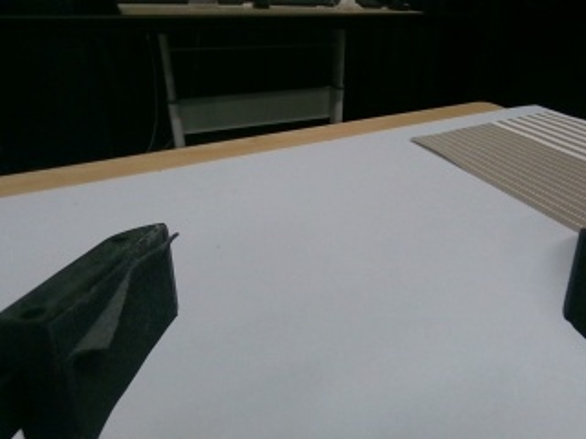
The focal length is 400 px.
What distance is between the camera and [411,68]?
1829 millimetres

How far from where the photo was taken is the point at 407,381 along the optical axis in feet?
0.67

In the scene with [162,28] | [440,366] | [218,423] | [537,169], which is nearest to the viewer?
[218,423]

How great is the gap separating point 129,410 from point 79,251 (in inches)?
5.89

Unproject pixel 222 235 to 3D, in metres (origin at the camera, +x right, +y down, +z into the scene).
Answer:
(-0.055, 0.012, 0.320)

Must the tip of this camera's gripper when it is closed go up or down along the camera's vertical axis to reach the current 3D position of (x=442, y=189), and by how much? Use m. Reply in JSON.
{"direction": "up", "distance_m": 0.038}

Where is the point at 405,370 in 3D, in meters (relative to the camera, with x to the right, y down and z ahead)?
(0.061, 0.082, 0.209)

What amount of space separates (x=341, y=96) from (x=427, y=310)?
1.69 metres

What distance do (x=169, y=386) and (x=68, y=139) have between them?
4.970ft

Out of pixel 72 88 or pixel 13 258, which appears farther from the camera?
pixel 72 88

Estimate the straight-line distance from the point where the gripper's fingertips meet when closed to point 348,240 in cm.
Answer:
20.3

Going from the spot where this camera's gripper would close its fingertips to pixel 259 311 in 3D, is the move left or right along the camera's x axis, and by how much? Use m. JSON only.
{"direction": "left", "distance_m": 0.041}

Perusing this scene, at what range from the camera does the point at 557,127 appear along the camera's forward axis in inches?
20.94

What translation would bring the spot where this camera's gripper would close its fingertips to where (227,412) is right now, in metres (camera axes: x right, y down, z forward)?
(-0.051, 0.084, 0.079)

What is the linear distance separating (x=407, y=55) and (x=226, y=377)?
190.4 cm

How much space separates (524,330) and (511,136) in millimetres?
355

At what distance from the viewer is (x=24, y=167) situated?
1.53 metres

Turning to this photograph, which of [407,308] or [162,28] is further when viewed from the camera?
[162,28]

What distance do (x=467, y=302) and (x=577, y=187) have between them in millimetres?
239

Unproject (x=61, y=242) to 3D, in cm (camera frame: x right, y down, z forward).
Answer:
(-17.1, 1.7, 31.1)

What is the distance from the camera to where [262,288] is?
0.27m

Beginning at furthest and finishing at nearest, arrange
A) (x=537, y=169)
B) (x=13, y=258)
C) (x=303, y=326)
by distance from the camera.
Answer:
(x=537, y=169)
(x=13, y=258)
(x=303, y=326)

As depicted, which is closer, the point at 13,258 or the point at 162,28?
the point at 13,258

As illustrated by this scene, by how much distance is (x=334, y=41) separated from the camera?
1.70 meters

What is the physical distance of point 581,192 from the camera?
0.37 meters

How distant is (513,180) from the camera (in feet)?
1.30

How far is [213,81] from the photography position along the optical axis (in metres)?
1.67
